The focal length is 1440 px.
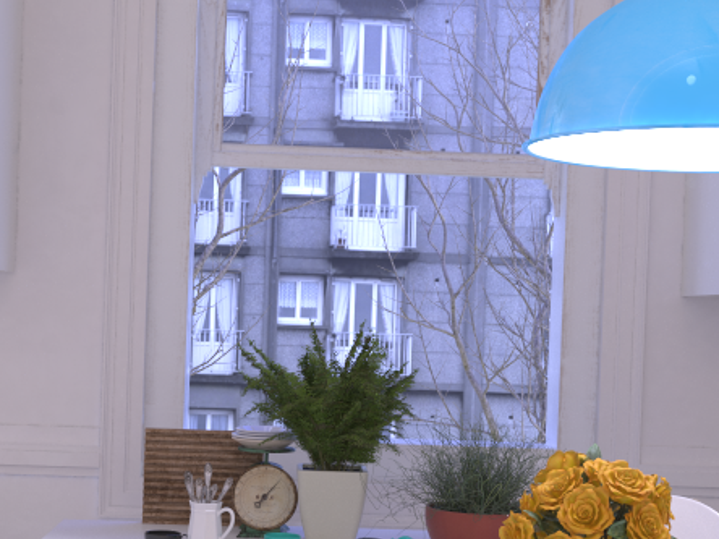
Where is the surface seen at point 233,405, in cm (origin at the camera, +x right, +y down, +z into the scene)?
(-63, 68, 717)

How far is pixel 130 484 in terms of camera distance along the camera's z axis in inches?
151

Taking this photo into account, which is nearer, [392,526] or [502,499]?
[502,499]

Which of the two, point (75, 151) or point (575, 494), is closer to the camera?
point (575, 494)

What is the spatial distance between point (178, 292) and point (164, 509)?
0.65m

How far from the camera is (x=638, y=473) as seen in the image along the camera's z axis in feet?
6.30

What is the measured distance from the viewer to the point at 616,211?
3.91 m

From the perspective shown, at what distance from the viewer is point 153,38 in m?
3.87

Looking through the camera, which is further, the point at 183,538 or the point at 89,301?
the point at 89,301

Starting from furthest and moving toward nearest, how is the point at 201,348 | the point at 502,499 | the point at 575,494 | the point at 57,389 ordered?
the point at 201,348, the point at 57,389, the point at 502,499, the point at 575,494

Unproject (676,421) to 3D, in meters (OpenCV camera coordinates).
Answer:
(0.86, 0.41, 3.90)

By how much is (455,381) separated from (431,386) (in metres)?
0.13

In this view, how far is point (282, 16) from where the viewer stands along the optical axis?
4.03 m

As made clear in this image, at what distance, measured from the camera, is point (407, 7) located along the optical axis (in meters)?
4.05

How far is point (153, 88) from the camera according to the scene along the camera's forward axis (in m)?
3.86

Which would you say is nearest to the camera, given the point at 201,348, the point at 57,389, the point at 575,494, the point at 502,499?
the point at 575,494

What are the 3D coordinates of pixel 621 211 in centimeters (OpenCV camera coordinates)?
(71, -16, 391)

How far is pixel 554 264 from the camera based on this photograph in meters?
4.08

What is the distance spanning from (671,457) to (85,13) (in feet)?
6.49

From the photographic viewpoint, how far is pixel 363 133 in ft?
13.2

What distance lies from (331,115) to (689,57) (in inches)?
85.7

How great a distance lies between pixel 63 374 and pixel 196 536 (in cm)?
101

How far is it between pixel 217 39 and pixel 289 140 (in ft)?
1.11
